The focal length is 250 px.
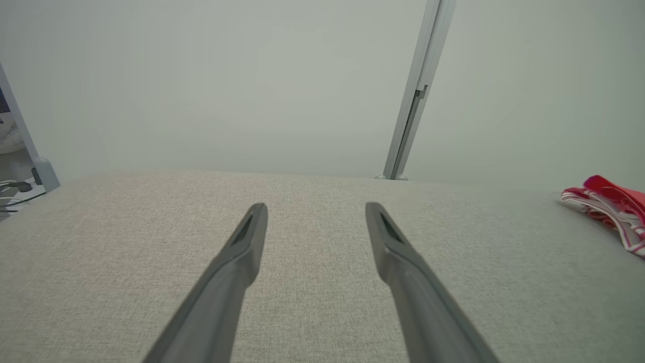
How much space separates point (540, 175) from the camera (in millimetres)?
804

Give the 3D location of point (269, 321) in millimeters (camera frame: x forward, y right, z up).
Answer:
(184, -40, -97)

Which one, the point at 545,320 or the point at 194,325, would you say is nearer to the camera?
the point at 194,325

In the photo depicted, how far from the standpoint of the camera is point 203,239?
0.252 m

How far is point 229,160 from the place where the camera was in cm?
69.1

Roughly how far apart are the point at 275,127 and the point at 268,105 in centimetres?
5.7

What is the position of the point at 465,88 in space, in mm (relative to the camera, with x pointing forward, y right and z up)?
(654, 383, 281)

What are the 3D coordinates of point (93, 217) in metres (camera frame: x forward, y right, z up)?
(0.273, -0.264, -0.028)

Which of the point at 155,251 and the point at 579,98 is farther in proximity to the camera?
the point at 579,98

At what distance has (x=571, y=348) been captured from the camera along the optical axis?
187mm

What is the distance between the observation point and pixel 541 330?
0.198 meters

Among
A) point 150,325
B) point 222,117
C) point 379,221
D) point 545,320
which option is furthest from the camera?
point 222,117

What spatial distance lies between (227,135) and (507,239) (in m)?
0.637

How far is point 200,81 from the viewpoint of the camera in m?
0.583

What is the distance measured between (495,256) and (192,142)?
696 mm

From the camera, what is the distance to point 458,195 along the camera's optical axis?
0.407 metres

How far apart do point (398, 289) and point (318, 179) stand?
33.8cm

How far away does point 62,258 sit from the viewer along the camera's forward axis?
0.216 m

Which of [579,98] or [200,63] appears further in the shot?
[579,98]

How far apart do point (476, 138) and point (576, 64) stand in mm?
313

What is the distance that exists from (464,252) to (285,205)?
0.218 m

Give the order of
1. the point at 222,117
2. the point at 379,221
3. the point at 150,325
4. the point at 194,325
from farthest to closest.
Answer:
the point at 222,117 > the point at 150,325 > the point at 379,221 > the point at 194,325

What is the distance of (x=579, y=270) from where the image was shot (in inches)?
10.52
